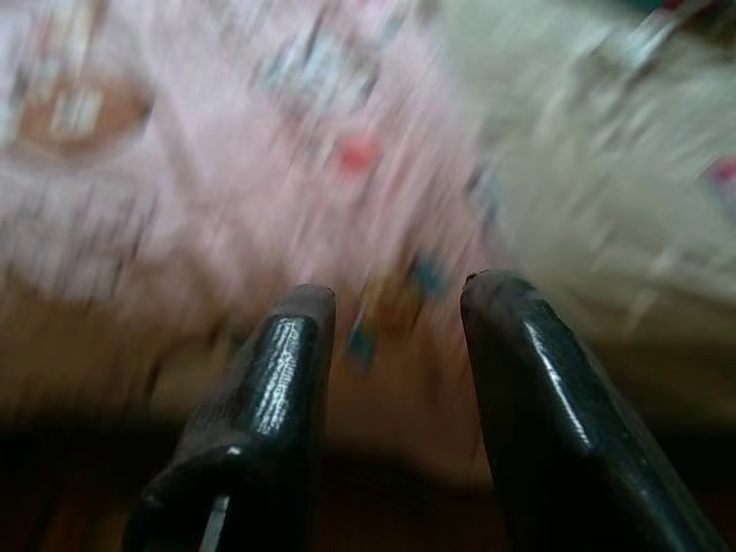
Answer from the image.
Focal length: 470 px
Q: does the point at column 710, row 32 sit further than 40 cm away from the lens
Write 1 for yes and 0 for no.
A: 1
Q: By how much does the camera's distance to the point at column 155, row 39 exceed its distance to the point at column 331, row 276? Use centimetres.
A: 16.5
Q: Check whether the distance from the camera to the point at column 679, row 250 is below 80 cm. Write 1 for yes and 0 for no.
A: 1
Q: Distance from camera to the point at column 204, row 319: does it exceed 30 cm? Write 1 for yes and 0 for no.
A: 1
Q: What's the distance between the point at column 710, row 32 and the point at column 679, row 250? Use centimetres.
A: 62.5
